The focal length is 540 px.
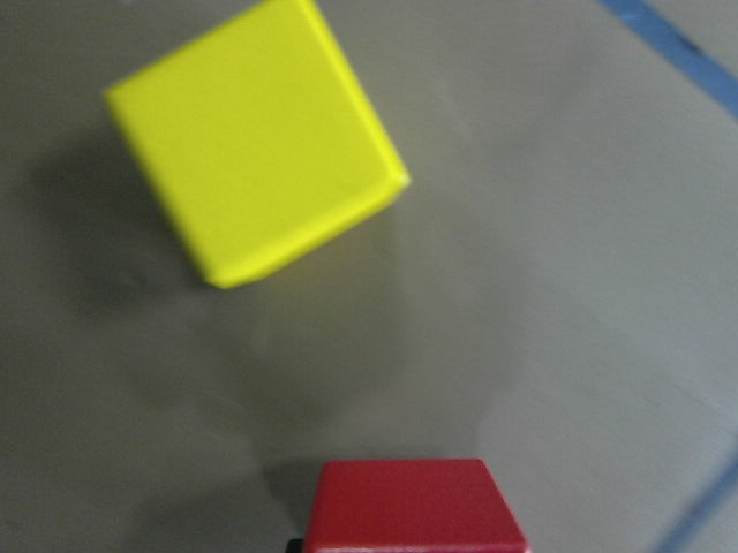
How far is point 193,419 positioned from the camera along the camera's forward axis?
171 mm

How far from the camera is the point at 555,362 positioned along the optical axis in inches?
6.83

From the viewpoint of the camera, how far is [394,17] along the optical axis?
166mm

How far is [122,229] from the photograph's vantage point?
0.167m

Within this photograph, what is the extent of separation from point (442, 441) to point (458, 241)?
0.213ft

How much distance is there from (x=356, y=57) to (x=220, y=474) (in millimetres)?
139

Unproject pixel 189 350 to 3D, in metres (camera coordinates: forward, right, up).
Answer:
(0.169, -0.057, -0.023)

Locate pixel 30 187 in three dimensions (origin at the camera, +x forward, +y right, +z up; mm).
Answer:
(165, -105, 29)

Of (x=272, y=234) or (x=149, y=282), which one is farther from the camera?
(x=149, y=282)

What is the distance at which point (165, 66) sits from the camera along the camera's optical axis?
0.116 meters

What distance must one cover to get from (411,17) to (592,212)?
8.4 cm

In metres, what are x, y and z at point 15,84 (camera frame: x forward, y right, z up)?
(0.163, -0.108, 0.060)

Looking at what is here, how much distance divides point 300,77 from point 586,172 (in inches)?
3.95

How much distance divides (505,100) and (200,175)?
10.1cm

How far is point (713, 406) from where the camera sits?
17.6cm

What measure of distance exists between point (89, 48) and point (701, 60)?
0.629 ft

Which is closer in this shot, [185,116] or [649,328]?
[185,116]

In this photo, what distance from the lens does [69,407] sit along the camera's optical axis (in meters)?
0.169

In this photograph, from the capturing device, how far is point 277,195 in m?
0.118

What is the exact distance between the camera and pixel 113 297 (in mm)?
168
